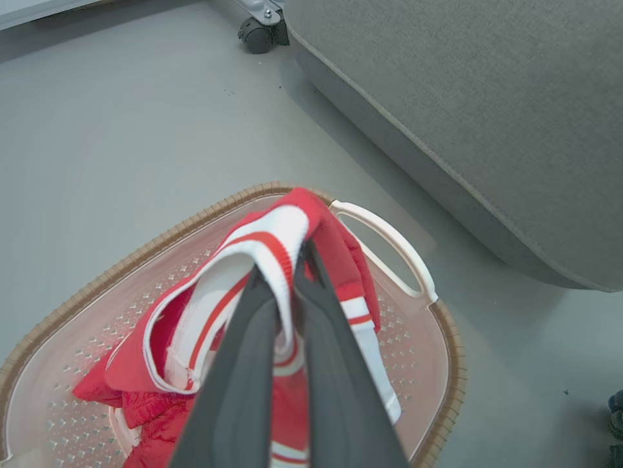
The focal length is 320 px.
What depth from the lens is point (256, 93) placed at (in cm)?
53.8

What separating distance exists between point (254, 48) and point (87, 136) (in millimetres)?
336

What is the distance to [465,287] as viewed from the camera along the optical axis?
1.523 feet

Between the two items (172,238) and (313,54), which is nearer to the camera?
(172,238)

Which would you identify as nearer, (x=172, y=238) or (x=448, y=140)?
(x=172, y=238)

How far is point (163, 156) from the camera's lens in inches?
17.55

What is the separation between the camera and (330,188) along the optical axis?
0.484 m

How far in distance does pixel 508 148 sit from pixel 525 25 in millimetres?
107

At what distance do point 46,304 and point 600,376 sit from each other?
709 millimetres

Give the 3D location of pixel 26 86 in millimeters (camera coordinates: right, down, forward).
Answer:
(-455, -237, 444)

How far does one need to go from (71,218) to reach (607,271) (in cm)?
60.7

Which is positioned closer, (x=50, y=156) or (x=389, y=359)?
(x=389, y=359)

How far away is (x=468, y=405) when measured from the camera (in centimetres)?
39.6

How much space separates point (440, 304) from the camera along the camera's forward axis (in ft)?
0.855

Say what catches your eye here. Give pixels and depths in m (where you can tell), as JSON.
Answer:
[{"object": "basket", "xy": [91, 292], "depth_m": 0.211}, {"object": "clothing", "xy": [266, 253]}, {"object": "castor", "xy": [256, 32], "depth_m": 0.553}]

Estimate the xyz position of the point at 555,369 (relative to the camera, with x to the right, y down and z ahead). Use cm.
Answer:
(31.9, 17.7, 44.0)

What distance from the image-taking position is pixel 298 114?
1.765ft

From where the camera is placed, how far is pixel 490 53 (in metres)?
0.290
